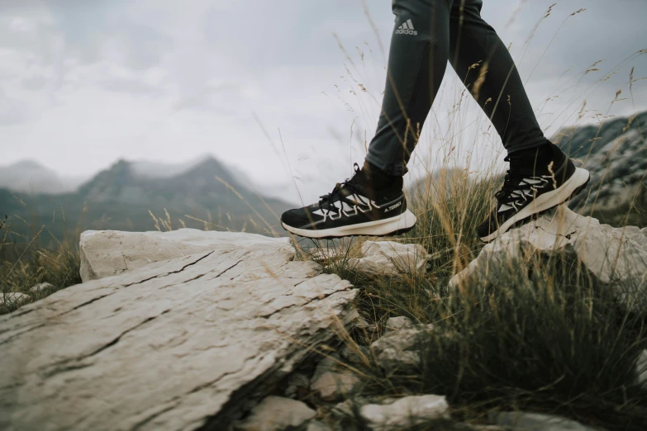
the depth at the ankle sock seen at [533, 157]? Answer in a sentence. The ankle sock seen at [533, 157] has a depth from the camera of 947 millimeters.
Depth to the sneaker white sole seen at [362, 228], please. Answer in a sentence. The sneaker white sole seen at [362, 228] has a depth from the camera of 983 millimeters.
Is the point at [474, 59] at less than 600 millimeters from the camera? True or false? False
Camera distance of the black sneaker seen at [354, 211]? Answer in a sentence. Relative to the camera, the black sneaker seen at [354, 211] sits at a depth of 988 millimeters.
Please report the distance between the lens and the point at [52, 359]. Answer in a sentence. Relative to the camera, the point at [52, 359] sits at a depth of 639 millimeters.
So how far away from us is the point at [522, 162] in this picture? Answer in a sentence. From where the picture was taken, the point at [522, 162] is about 961 millimeters away.
